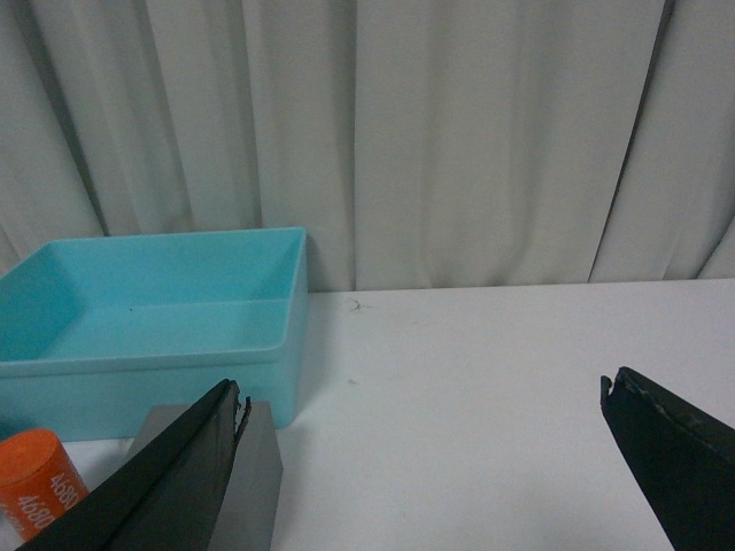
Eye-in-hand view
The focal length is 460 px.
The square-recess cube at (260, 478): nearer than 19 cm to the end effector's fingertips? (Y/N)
N

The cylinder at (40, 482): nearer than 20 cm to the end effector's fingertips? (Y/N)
N

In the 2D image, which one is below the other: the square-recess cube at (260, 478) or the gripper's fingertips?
the square-recess cube at (260, 478)

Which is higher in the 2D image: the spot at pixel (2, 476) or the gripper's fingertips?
the gripper's fingertips

